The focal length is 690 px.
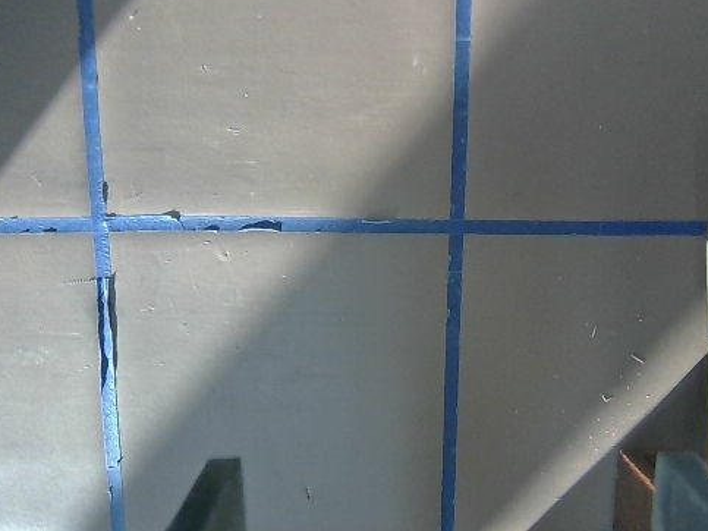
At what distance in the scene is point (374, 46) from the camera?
44.5 centimetres

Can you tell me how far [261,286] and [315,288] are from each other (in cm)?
3.7

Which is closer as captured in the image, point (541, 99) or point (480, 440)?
point (541, 99)

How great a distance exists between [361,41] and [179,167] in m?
0.143

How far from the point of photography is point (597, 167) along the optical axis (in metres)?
0.449

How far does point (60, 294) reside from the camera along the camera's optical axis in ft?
1.558

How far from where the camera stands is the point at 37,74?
45.6 cm

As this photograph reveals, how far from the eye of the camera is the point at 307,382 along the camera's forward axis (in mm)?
477

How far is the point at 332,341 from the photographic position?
47.2 cm

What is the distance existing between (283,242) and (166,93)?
121 mm

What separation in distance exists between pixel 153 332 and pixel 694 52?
0.404 meters

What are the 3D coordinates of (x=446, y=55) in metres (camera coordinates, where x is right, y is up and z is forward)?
(0.060, 0.135, 0.444)

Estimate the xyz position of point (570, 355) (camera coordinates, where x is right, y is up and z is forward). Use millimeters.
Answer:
(151, -63, 467)

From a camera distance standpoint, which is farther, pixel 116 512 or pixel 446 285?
pixel 116 512

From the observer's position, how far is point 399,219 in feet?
1.505

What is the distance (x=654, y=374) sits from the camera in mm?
466

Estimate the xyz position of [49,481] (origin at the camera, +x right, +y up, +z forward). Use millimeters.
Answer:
(-216, -154, 495)

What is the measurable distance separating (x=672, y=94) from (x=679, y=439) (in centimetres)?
24.0

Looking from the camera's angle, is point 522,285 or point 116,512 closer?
point 522,285

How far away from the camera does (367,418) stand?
1.570 feet

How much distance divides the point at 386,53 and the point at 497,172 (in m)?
0.105
